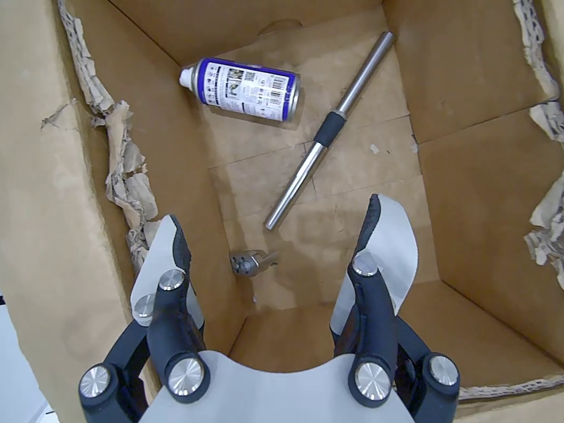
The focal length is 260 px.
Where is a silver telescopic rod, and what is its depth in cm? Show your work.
Location: (335, 119)
Edge pixels: (267, 228), (390, 33)
Size in pixels = sqrt((390 - 267)^2 + (228 - 33)^2) = 231 px
Actual size: about 23.3 cm
Depth = focal length * actual size / size in pixels = 260 * 23.3 / 231 = 26.2 cm
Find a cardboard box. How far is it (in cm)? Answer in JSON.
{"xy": [94, 26], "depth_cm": 14.9}
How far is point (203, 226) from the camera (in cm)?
23.9
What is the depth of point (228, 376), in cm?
6.0
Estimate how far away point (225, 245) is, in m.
0.28
